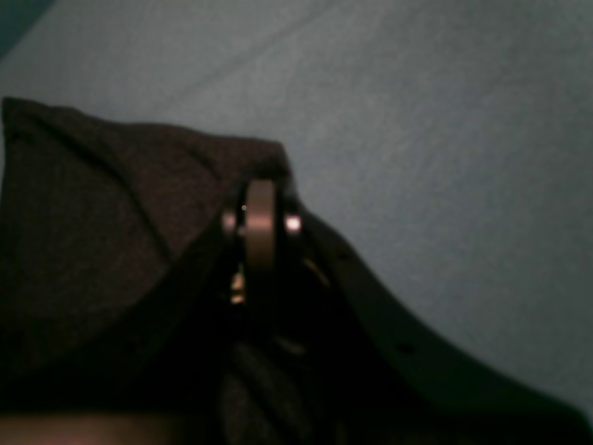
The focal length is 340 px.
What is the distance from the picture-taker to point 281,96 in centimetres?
19.3

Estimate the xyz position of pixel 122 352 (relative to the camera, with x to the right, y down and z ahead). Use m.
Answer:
(-0.028, 0.021, 0.053)

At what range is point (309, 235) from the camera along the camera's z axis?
9.3cm

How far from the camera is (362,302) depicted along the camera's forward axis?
0.235 ft

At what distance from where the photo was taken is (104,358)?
52 millimetres

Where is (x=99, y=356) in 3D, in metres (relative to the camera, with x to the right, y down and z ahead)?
(-0.032, 0.022, 0.052)

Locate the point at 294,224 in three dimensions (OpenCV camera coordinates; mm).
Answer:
(-1, 0, 96)

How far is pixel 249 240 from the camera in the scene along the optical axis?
9.2cm

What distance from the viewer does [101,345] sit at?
5.5cm

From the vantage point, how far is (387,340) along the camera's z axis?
0.062m

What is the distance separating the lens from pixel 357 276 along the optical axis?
7.9cm

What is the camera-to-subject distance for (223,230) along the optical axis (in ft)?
0.304
